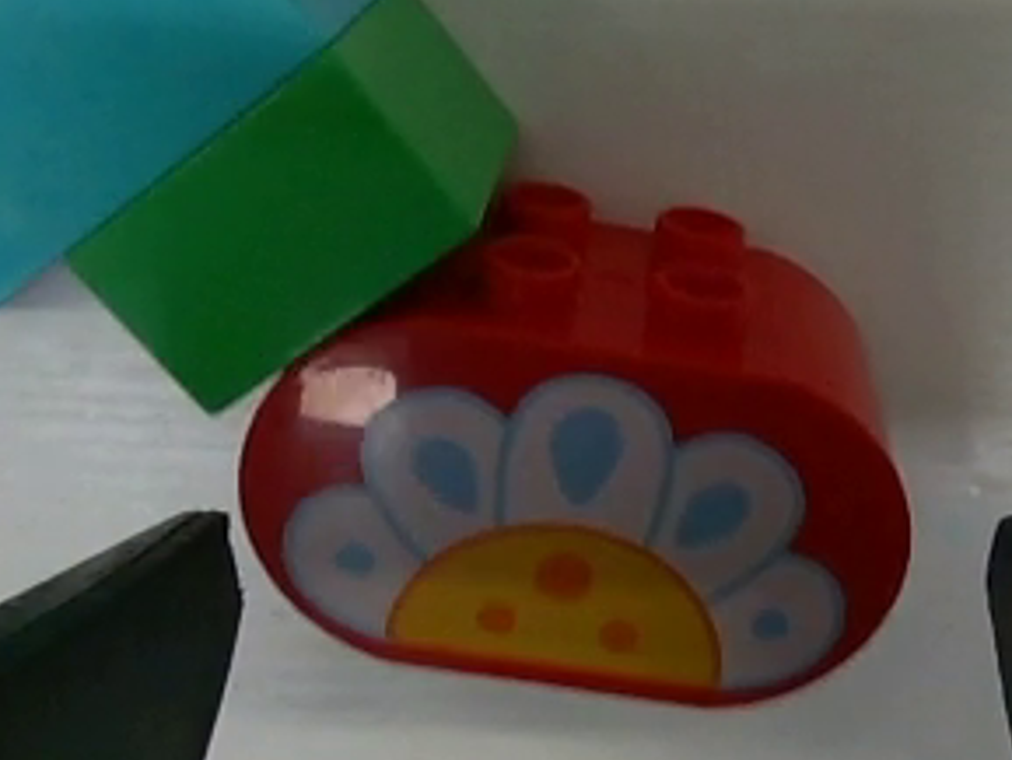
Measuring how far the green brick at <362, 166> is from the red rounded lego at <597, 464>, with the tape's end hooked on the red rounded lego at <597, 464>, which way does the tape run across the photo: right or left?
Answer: left
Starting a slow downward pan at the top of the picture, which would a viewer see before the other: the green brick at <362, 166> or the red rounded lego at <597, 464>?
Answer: the green brick
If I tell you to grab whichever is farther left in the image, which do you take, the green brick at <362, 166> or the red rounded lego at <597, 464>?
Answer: the green brick
